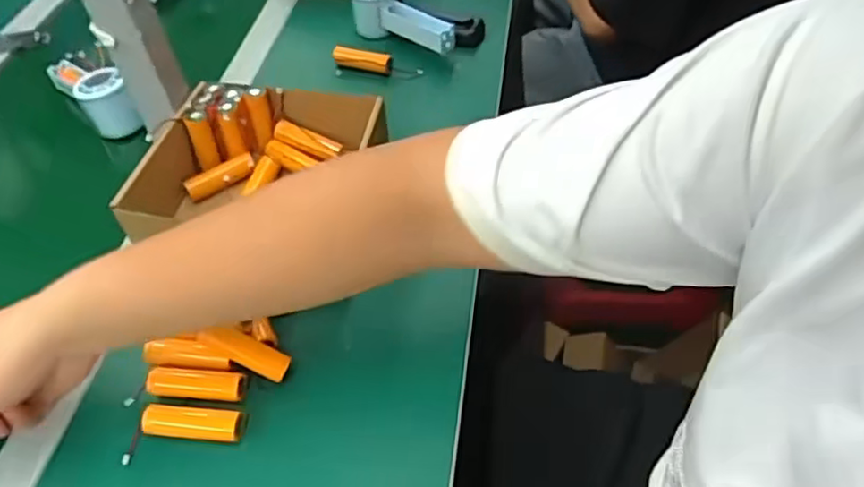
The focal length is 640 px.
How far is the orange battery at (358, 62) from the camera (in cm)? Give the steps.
Endpoints: (332, 55), (391, 65)
Real size ≈ 7.2 cm
Apparent size = √((391 − 332)² + (65 − 55)²) = 60 px
Depth = focal length × real size ÷ apparent size = 640 × 7.2 ÷ 60 = 76.8 cm
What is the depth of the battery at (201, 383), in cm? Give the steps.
Endpoints: (145, 381), (244, 388)
Real size ≈ 7.8 cm
Apparent size = √((244 − 145)² + (388 − 381)²) = 99 px
Depth = focal length × real size ÷ apparent size = 640 × 7.8 ÷ 99 = 50.4 cm
